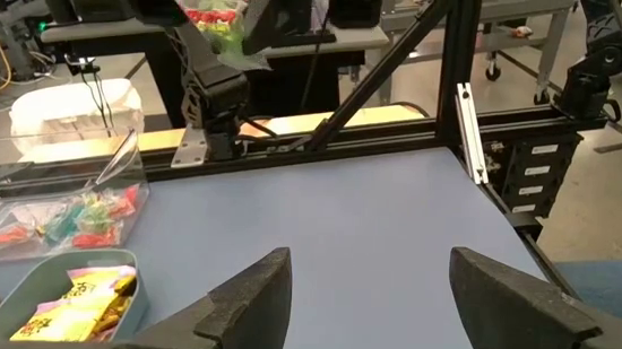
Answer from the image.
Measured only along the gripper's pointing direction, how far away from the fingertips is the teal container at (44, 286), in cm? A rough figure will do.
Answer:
21 cm ahead.
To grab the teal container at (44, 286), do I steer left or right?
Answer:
Should be left.
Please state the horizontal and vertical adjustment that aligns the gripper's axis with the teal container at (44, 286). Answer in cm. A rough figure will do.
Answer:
Move the gripper 30 cm left and 14 cm down.
